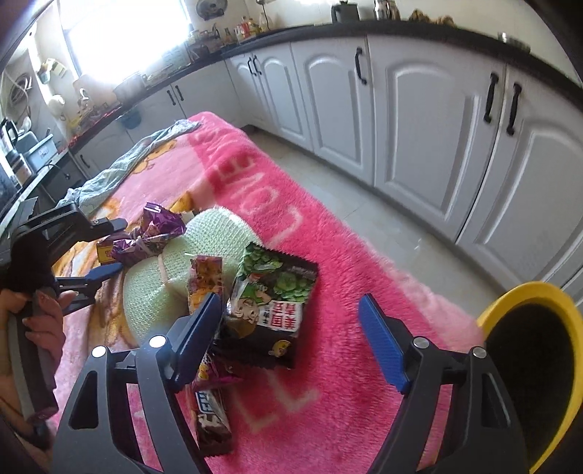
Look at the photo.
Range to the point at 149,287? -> 5.5 inches.
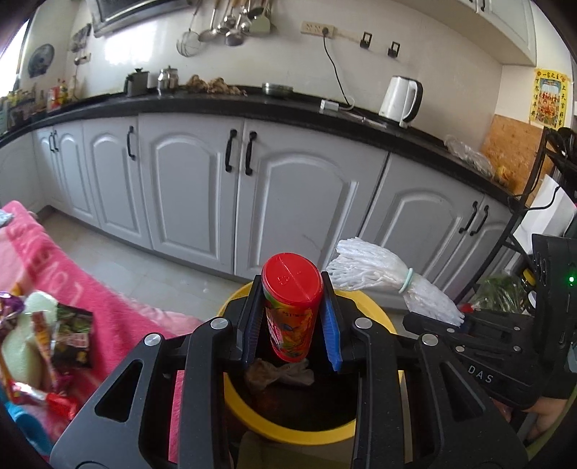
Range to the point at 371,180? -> 22.6 inches.
